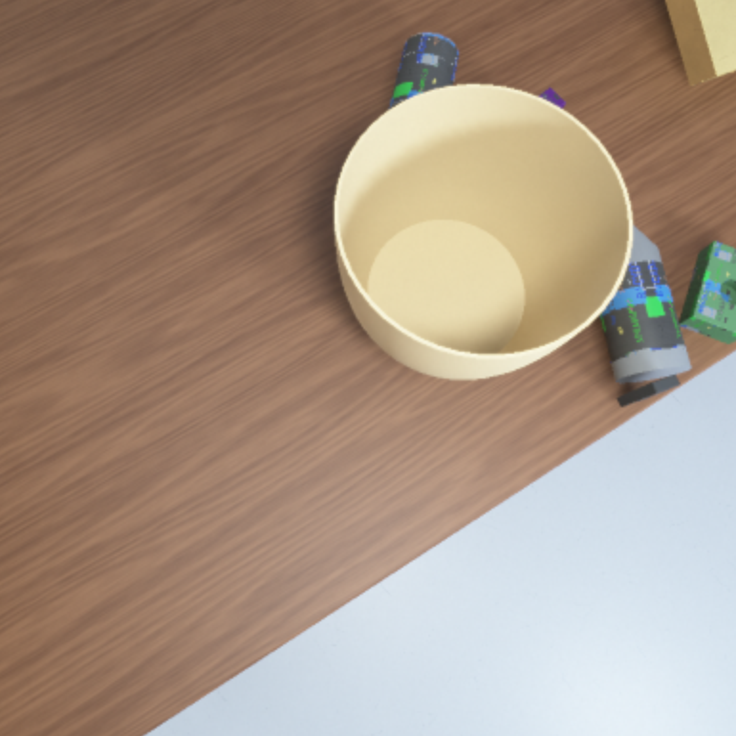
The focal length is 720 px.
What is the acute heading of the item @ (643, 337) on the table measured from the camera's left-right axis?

82°

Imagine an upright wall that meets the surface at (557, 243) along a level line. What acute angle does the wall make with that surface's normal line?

78°

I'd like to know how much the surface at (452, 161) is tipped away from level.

81°

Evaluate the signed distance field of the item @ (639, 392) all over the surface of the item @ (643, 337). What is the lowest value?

0.7 centimeters

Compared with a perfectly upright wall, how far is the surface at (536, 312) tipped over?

19°

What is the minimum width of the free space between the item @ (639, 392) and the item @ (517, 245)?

7.7 centimeters

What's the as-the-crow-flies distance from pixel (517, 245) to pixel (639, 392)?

16.1 centimeters

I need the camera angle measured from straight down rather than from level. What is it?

12°

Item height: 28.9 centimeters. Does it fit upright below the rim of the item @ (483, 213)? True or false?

False

